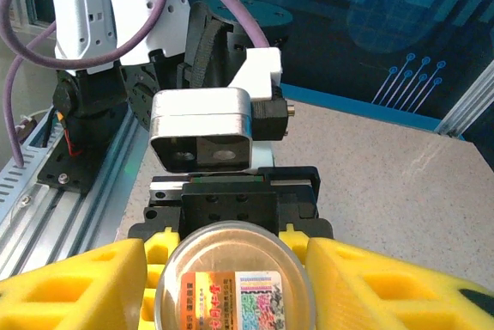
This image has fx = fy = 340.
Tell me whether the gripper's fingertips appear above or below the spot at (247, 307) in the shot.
above
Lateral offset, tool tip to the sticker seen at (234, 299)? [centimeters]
0.2 cm to the right
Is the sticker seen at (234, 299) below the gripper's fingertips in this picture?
yes
